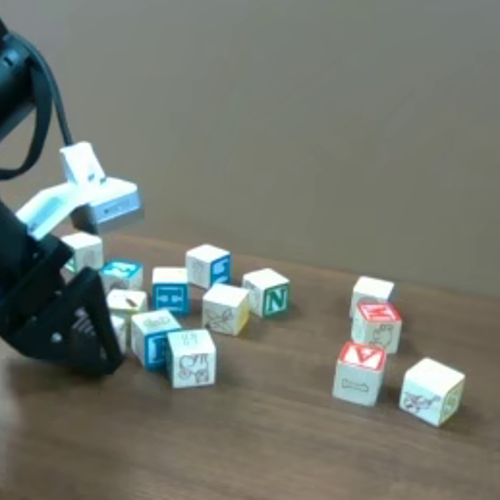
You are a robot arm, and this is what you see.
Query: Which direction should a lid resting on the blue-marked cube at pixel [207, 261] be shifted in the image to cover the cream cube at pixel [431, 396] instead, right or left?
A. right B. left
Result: A.
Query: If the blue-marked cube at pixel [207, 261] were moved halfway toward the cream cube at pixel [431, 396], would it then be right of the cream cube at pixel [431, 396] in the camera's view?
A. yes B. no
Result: B.
